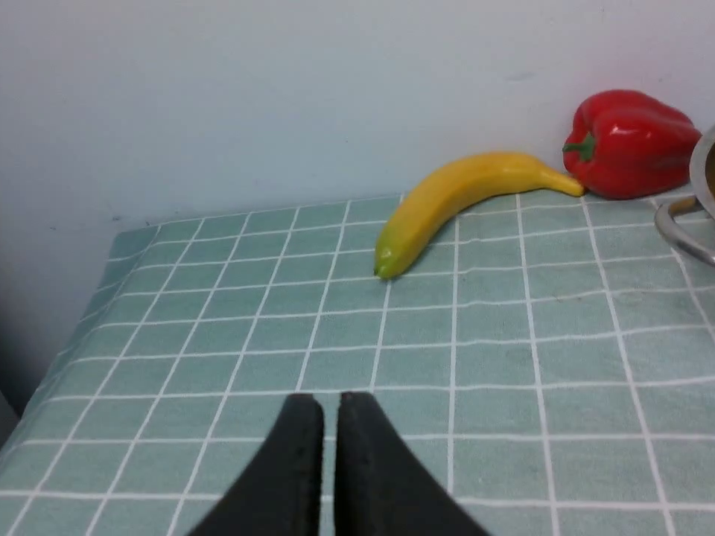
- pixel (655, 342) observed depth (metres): 0.395
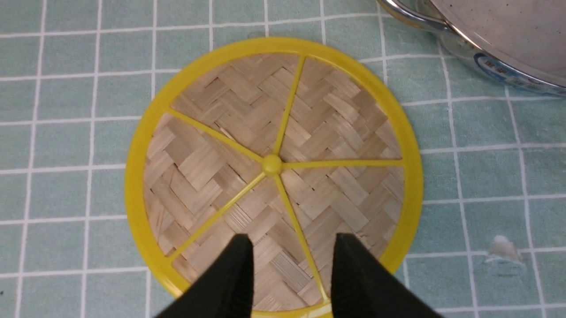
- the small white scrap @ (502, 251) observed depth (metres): 0.297
